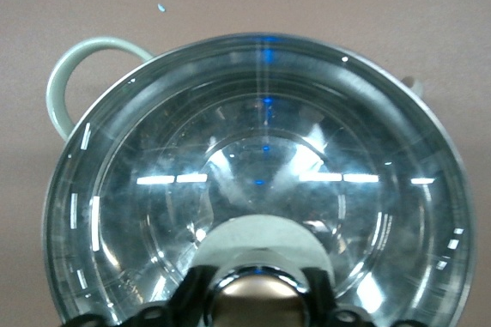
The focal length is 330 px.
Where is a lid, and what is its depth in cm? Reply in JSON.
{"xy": [229, 127], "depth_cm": 20.5}
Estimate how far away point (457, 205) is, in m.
0.187
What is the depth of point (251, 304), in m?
0.130
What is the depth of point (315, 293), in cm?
13.7
